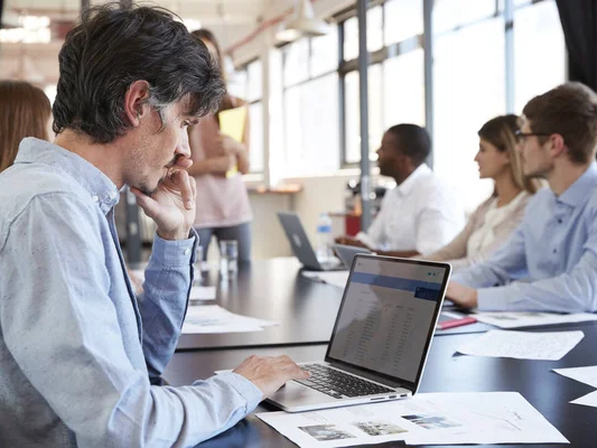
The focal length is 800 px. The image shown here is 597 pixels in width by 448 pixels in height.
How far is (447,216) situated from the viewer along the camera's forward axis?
13.1ft

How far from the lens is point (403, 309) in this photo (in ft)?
4.55

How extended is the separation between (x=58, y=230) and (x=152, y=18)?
0.38m

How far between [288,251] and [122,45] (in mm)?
8644

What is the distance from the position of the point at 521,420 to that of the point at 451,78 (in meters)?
6.01

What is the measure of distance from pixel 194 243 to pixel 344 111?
749 cm

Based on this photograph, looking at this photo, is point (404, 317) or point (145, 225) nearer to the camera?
point (404, 317)

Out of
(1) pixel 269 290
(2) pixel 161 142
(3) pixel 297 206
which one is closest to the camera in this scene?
(2) pixel 161 142

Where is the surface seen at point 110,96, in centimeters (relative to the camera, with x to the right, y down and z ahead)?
(-27, -18, 113)

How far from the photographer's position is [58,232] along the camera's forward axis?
37.0 inches

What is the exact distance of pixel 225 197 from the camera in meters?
3.63

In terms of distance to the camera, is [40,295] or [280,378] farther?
[280,378]

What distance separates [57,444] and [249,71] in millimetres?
11427

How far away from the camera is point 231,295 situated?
2694 mm

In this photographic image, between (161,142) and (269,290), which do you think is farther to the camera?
(269,290)

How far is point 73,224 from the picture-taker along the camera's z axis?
955 mm

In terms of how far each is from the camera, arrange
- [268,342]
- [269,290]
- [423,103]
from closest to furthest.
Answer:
1. [268,342]
2. [269,290]
3. [423,103]

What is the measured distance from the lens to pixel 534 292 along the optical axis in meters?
2.23

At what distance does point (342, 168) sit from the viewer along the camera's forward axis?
9.01 metres

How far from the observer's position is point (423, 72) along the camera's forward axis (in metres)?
6.16

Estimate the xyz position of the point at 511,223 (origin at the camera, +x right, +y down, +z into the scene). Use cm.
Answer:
(88, 0, 332)

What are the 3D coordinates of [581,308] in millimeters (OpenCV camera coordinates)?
(781, 233, 2221)

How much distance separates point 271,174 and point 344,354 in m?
9.25
